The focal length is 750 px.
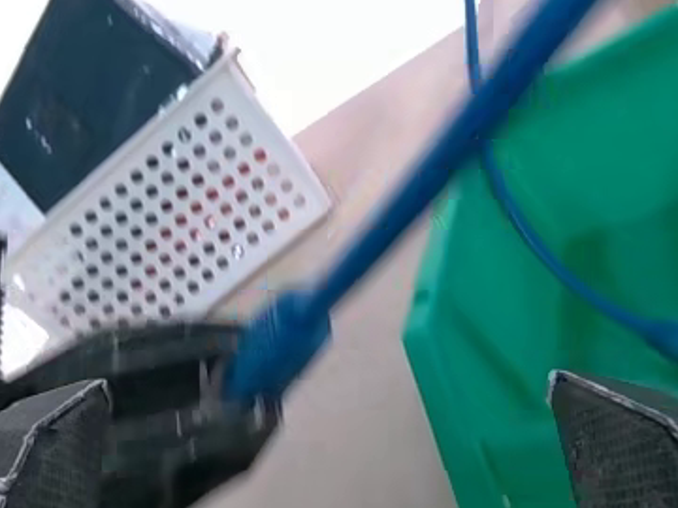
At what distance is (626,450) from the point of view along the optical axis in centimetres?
8.5

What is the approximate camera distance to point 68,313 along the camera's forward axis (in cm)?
54.7

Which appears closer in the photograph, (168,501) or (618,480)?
(618,480)

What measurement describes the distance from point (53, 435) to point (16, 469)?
0.011 meters

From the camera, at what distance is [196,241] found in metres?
0.541

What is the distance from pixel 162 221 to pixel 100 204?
0.150 ft

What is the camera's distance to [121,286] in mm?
545

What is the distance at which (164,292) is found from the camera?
0.552 m

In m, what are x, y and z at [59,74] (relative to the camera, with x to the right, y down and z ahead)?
(-0.215, -0.139, 0.562)

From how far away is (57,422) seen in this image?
0.257 ft

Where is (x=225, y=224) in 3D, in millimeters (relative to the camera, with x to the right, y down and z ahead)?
(-84, -21, 539)

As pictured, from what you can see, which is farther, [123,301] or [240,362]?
[123,301]

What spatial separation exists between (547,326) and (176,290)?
34.4 cm

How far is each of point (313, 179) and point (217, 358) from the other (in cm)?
37.9

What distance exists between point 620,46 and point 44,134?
0.430 metres

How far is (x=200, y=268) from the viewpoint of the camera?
549mm

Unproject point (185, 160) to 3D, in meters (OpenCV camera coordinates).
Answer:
(-0.108, -0.065, 0.519)

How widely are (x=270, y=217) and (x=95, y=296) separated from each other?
146 mm

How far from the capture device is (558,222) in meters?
0.321

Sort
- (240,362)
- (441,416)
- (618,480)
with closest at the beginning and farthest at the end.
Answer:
(618,480) < (240,362) < (441,416)

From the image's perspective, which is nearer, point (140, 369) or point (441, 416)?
point (140, 369)

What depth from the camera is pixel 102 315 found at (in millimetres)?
550

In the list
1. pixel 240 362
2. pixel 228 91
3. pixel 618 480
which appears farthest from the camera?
pixel 228 91
